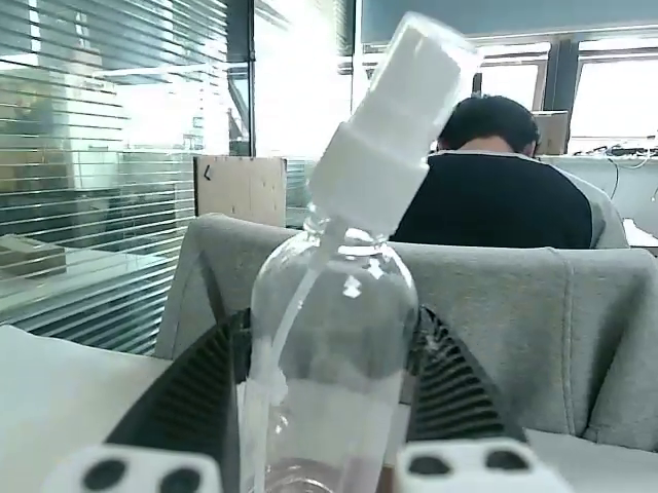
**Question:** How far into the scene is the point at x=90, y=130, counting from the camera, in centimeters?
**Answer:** around 116.3 centimeters

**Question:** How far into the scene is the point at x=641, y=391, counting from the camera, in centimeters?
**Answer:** around 40.2 centimeters

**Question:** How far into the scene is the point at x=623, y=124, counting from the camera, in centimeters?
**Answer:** around 203.3 centimeters

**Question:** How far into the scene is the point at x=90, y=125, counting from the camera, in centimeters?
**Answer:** around 116.2 centimeters

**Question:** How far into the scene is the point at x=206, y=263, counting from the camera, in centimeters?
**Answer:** around 54.7 centimeters

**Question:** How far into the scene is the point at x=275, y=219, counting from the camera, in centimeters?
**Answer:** around 140.8 centimeters

